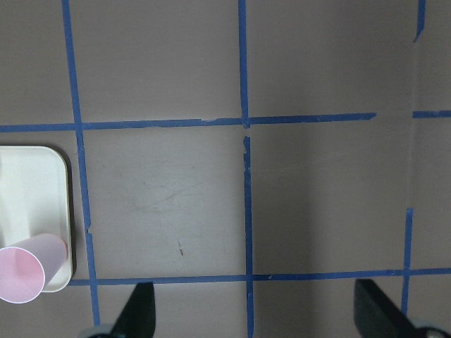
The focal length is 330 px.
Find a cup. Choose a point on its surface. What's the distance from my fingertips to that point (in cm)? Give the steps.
Where the fingertips would meet: at (252, 287), depth ≈ 16.0 cm
Cup: at (30, 269), depth ≈ 47.3 cm
Ahead = object depth - fingertip depth = 47.3 - 16.0 = 31.3 cm
Right of the fingertips ≈ -29.8 cm
Down from the fingertips ≈ 8.6 cm
Distance = √(ahead² + right² + down²) = √(31.3² + (-29.8)² + 8.6²) = 44.1 cm
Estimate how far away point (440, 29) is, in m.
0.450
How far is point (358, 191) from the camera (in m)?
0.485
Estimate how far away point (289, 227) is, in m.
0.494
